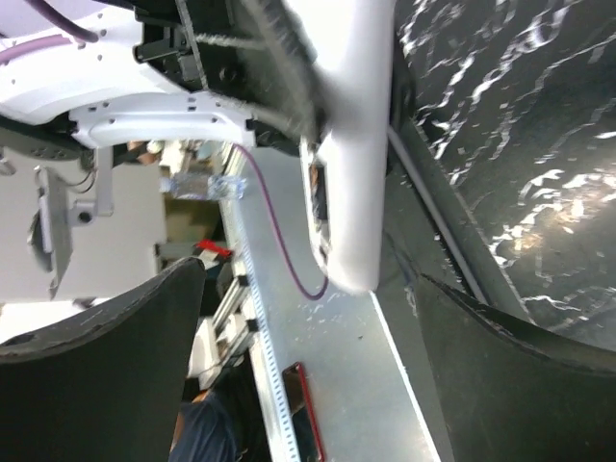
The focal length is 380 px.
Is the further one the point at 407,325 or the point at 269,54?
the point at 407,325

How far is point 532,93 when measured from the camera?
30.6 cm

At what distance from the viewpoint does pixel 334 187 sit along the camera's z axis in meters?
0.130

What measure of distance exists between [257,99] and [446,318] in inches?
3.97

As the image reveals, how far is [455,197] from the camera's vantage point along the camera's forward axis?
37.4 centimetres

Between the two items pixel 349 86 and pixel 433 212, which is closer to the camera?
pixel 349 86

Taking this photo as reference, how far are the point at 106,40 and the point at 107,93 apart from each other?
0.157 feet

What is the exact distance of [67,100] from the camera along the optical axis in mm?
324

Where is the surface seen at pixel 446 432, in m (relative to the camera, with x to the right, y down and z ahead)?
(0.135, 0.198, 0.374)

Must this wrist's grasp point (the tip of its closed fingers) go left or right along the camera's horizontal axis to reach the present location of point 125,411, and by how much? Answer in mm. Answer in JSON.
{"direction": "left", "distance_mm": 40}

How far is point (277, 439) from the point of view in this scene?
27.58 inches

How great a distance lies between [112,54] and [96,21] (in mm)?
31

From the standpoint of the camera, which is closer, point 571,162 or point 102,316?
point 102,316

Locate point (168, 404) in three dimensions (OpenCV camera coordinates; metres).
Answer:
(-0.042, 0.050, 0.111)

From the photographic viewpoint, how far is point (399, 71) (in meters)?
0.105

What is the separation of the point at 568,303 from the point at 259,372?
64.0 cm

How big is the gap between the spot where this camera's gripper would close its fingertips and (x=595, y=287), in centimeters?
23.7

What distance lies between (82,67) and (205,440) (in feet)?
3.248

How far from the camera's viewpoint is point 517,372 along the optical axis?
81 millimetres

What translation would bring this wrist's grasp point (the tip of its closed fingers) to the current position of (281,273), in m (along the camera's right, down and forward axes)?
(-0.055, 0.053, 0.559)

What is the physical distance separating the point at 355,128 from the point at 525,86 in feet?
0.904

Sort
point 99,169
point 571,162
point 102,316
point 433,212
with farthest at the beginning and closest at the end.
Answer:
point 99,169 → point 433,212 → point 571,162 → point 102,316

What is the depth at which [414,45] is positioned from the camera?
1.381ft

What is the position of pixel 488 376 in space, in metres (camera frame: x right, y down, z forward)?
(0.044, 0.035, 0.093)

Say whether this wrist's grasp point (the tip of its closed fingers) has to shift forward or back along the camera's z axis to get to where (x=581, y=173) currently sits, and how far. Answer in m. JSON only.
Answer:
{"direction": "forward", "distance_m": 0.125}

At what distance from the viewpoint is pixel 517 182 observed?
1.042ft

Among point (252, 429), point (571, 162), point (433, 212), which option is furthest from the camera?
point (252, 429)
